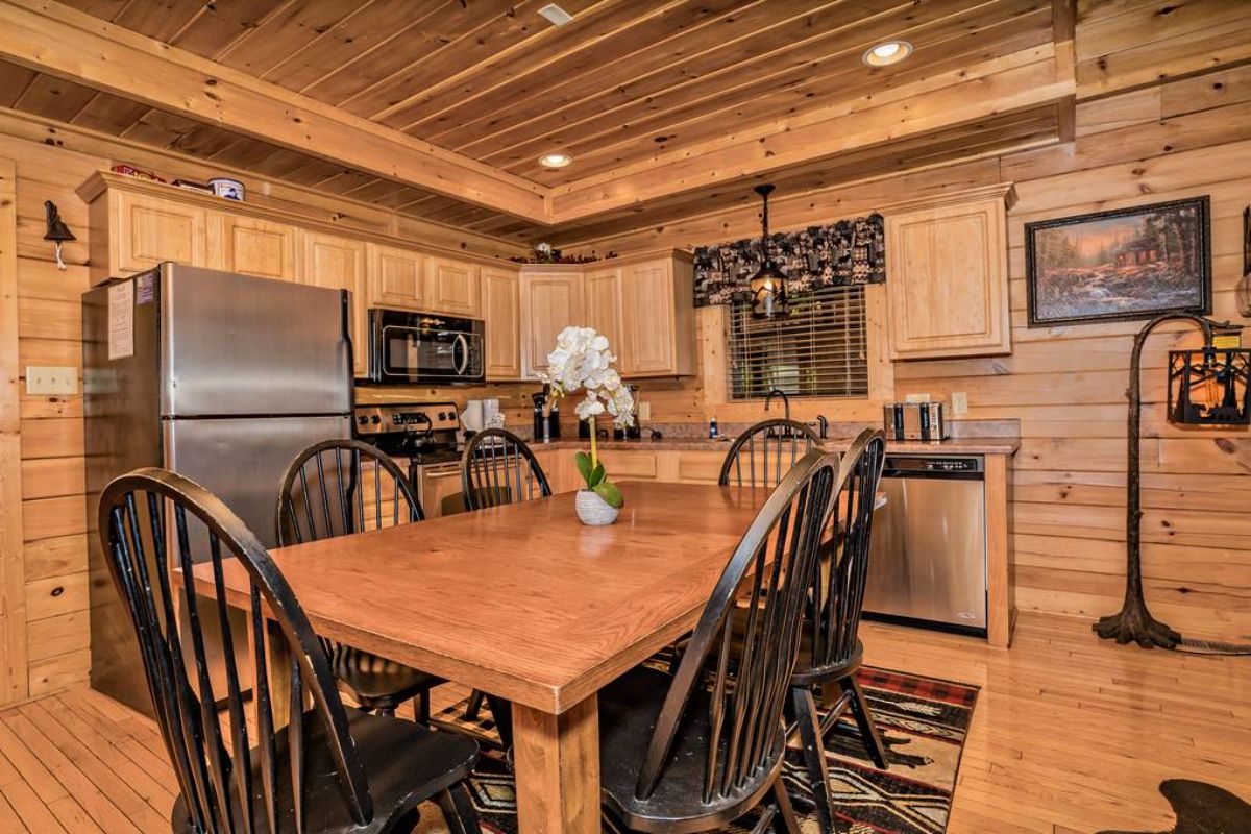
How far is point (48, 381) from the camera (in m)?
2.770
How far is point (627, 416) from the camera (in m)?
4.578
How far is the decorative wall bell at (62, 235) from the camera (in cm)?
272.9
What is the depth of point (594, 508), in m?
1.805
